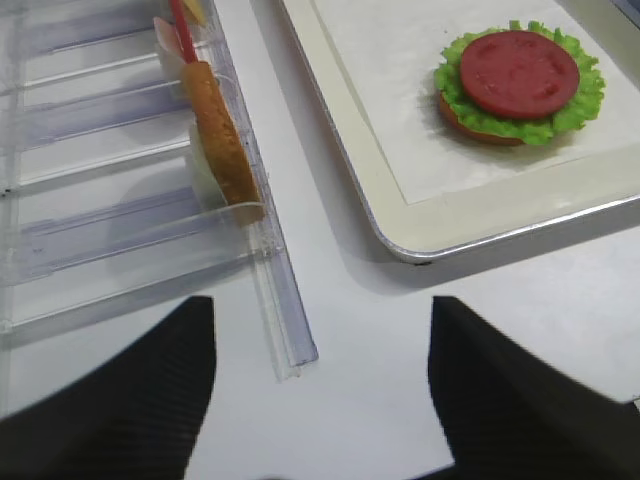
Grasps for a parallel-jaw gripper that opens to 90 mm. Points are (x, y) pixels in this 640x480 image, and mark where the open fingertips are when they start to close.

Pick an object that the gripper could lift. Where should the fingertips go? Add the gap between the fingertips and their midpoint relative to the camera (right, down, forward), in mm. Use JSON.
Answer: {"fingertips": [[171, 169], [266, 117]], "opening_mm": 61, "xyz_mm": [-57, -42, 276]}

